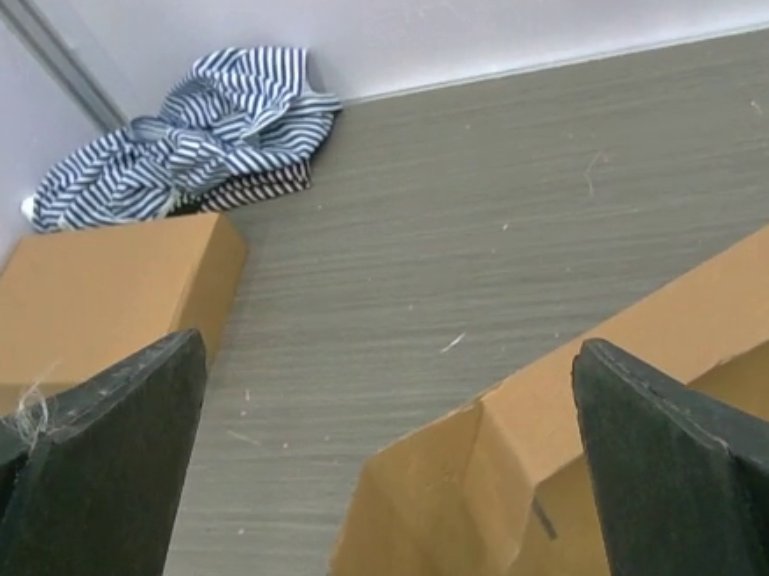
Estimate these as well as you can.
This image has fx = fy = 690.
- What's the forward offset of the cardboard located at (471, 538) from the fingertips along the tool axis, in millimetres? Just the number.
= 41
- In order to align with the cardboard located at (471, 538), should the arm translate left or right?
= right
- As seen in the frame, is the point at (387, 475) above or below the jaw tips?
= below
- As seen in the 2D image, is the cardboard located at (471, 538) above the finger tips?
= no
